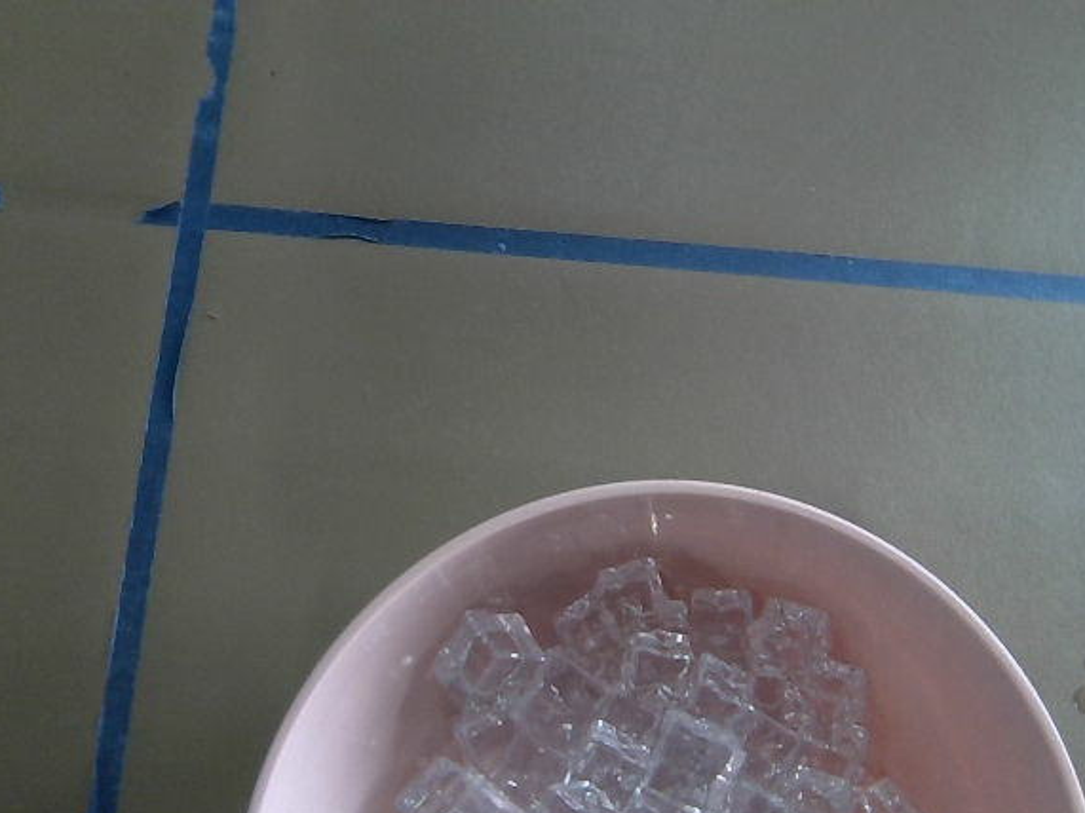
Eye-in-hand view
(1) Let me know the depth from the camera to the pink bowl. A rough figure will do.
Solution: 0.24 meters
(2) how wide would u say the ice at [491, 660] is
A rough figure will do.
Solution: 0.03 meters
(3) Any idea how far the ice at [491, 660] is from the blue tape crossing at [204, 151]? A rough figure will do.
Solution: 0.22 meters
